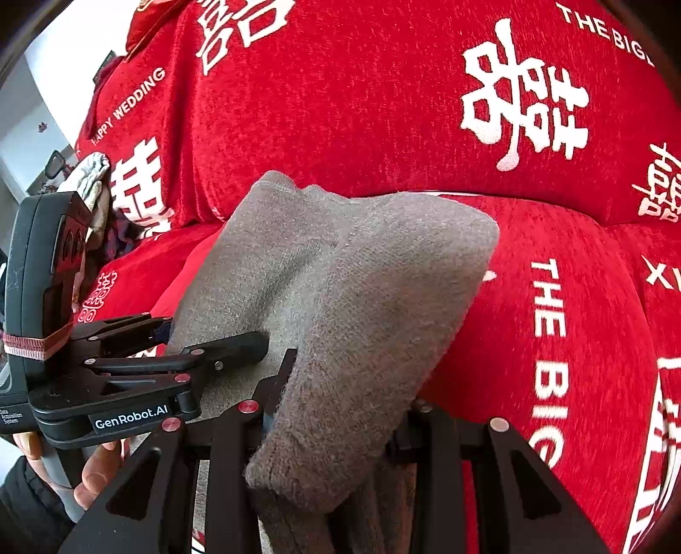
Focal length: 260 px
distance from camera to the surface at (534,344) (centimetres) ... 16.6
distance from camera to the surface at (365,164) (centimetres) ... 33.0
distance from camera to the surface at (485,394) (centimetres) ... 15.8
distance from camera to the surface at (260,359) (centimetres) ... 13.8
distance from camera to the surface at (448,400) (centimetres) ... 16.5
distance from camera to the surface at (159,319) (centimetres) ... 15.8
